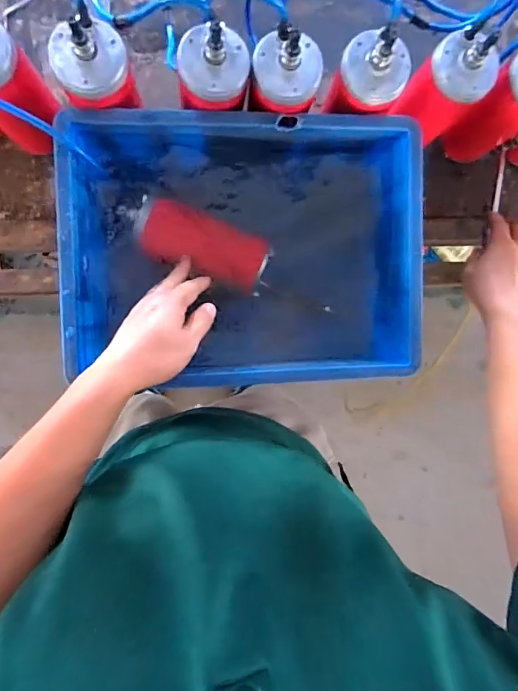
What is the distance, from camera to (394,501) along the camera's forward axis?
4.910 ft

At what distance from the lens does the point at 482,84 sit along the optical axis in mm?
451

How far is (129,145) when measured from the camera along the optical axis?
0.473 meters

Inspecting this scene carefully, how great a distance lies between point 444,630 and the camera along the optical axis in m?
0.246

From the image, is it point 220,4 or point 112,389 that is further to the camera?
point 220,4

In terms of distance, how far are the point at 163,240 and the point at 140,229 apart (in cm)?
3.0

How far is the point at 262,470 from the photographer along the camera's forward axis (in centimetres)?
37.5

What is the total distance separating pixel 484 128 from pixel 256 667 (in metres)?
0.626

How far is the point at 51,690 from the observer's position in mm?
201

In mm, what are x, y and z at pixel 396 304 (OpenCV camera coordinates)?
(169, -51, 517)

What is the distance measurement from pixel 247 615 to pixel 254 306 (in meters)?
0.385

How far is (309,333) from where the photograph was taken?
0.578 m

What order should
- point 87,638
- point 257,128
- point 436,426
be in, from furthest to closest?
point 436,426, point 257,128, point 87,638

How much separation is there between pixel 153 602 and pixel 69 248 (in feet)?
1.148

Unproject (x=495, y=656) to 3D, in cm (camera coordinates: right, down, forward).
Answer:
(13.6, 17.7, 24.4)

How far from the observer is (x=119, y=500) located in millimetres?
342

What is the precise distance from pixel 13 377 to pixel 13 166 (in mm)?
1005

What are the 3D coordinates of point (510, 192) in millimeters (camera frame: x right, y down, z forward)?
(380, -231, 629)

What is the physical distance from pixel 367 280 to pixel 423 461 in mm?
1046

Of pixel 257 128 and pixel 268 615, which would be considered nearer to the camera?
pixel 268 615

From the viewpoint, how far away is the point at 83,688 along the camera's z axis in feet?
0.663

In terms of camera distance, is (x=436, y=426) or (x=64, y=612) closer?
(x=64, y=612)

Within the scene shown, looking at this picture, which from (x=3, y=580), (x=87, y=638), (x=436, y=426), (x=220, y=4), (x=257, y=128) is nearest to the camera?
(x=87, y=638)
